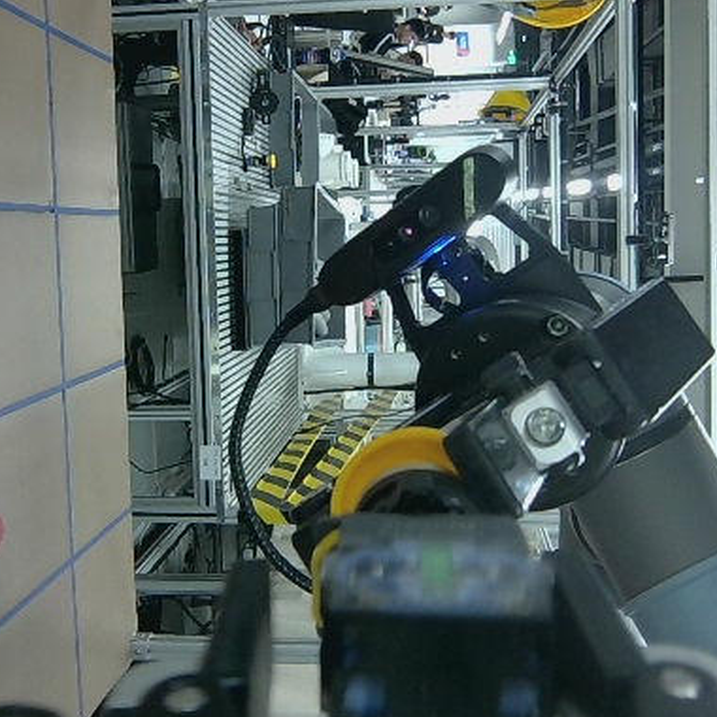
| the yellow button near (385,485) distance from lens | 9.0 inches |
